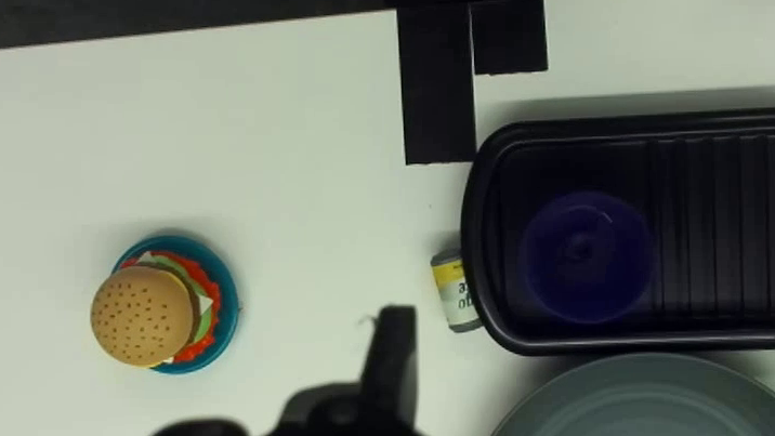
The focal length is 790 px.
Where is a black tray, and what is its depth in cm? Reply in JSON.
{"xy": [743, 180], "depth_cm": 52.6}
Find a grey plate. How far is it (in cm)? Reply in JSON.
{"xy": [651, 432], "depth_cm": 54.9}
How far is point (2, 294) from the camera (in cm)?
60.2
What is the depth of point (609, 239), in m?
0.484
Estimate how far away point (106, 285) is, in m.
0.528
